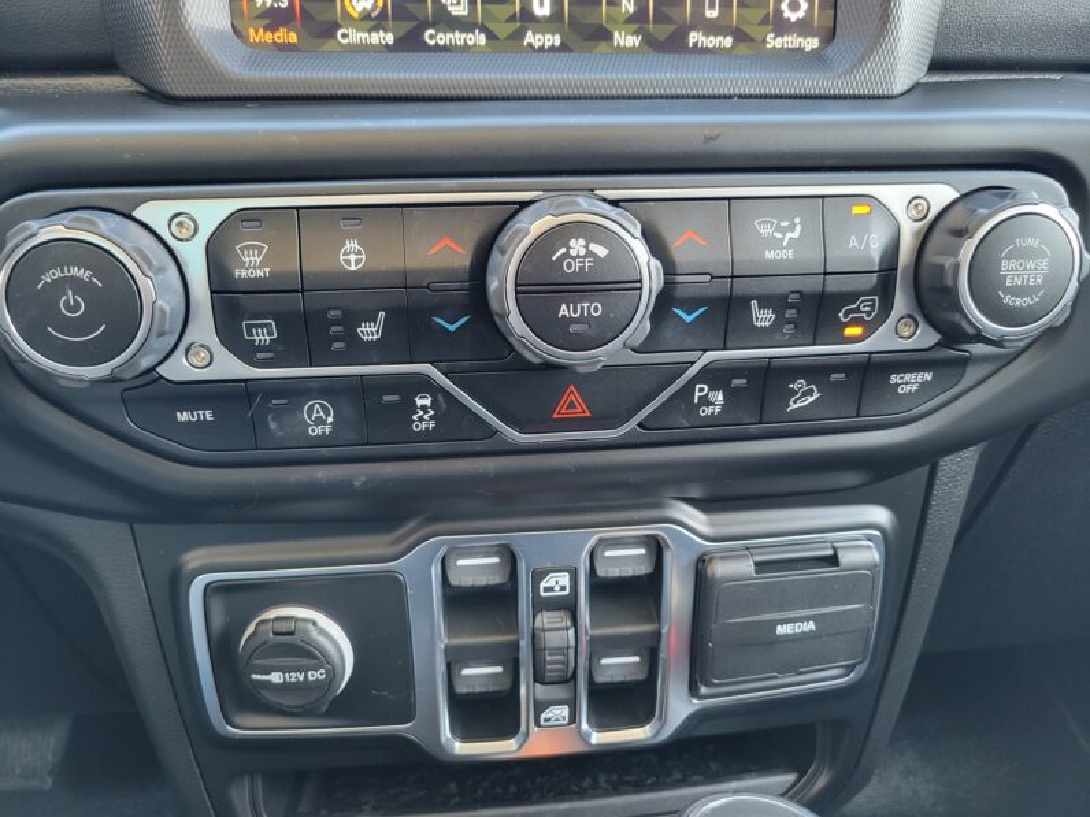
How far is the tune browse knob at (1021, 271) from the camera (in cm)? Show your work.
Edge pixels: (1024, 200), (1023, 341)
True size: about 4.3 cm
Size in pixels = sqrt((1024 - 1023)^2 + (341 - 200)^2) = 141 px
Focal length: about 820 px
Distance from the camera = focal length * true size / size in pixels = 820 * 4.3 / 141 = 25.0 cm
